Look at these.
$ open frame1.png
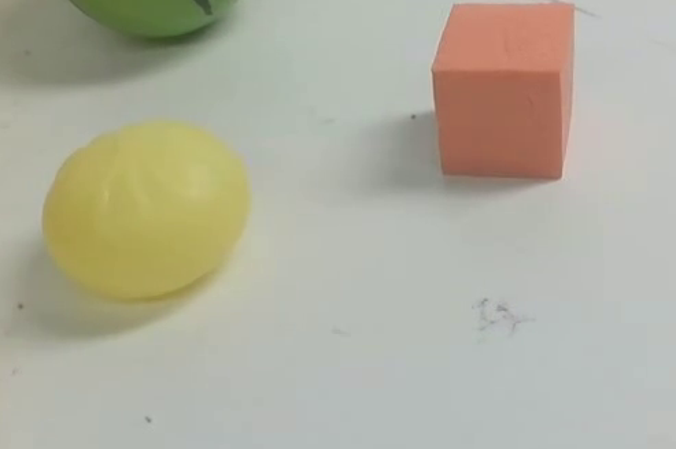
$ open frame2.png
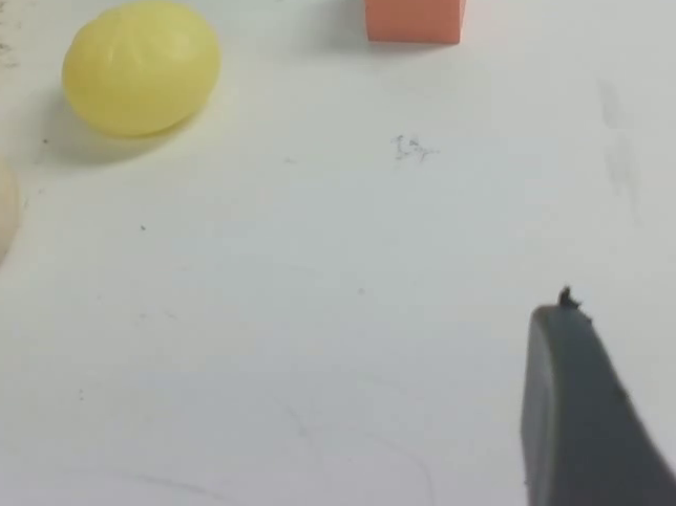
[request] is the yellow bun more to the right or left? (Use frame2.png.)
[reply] left
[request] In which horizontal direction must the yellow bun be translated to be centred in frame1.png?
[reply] right
